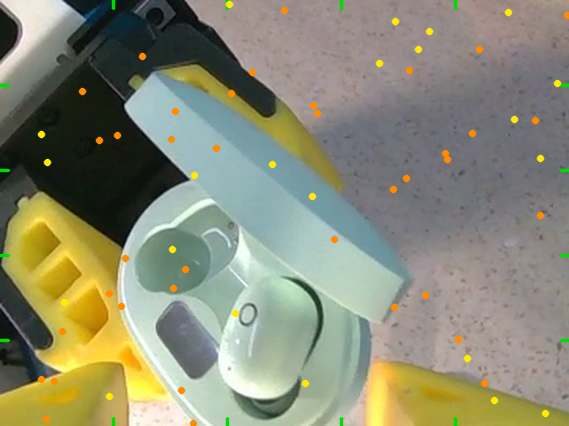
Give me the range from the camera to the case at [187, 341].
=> approx. 4.7 inches
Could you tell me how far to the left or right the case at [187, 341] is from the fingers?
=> left 0.4 inches
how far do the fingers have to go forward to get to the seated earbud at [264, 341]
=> approx. 0.5 inches
